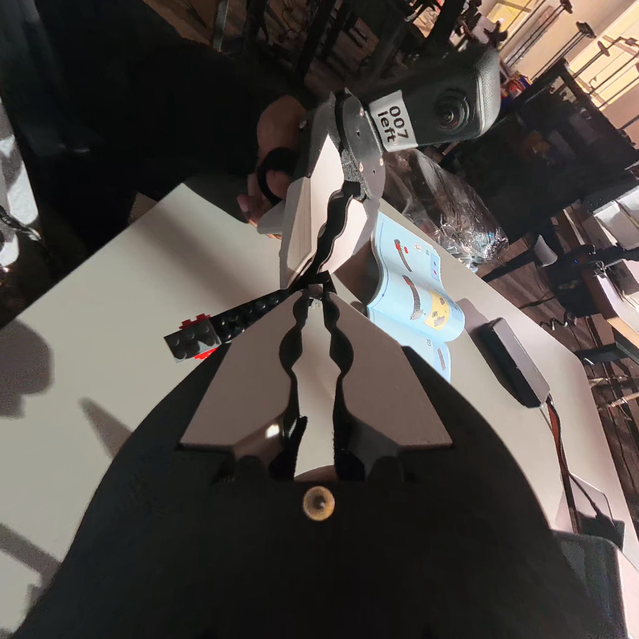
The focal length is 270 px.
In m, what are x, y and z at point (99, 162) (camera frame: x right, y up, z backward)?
(-0.222, 0.158, -0.270)

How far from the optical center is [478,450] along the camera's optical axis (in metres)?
0.064

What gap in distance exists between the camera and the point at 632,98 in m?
4.068

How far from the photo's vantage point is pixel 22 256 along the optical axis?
0.179m

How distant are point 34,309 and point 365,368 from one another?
8.06 inches

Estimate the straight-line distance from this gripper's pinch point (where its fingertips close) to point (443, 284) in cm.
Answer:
33.0

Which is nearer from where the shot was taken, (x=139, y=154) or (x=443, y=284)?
(x=139, y=154)

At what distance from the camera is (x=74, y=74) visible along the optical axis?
0.207 m

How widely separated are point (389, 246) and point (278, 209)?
9.27 inches

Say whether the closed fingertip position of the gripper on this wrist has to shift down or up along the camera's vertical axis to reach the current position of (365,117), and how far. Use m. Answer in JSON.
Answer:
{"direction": "up", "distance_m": 0.138}

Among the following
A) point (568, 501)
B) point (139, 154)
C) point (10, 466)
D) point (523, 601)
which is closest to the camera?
point (523, 601)

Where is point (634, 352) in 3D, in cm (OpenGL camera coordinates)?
(116.0, -12.1, -98.9)

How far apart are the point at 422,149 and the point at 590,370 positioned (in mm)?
2726

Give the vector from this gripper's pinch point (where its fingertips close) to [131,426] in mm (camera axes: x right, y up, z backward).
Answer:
(-113, -80, -10)

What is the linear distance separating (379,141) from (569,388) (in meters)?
0.552

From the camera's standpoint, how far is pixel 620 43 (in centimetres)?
405.0

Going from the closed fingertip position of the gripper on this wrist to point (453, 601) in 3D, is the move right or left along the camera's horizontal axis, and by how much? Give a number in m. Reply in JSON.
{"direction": "right", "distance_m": 0.022}

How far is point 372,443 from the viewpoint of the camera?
0.223 feet

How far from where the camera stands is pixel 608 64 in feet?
13.772

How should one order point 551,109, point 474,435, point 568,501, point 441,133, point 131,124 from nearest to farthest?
point 474,435
point 441,133
point 131,124
point 568,501
point 551,109

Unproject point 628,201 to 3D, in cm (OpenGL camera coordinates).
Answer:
(94.5, 36.2, -81.9)

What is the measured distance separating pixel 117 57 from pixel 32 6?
0.157 ft

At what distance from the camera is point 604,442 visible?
0.468 meters

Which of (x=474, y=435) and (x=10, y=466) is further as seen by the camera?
(x=10, y=466)

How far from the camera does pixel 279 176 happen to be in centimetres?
17.3

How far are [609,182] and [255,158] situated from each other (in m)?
1.141

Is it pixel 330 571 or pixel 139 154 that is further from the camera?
pixel 139 154
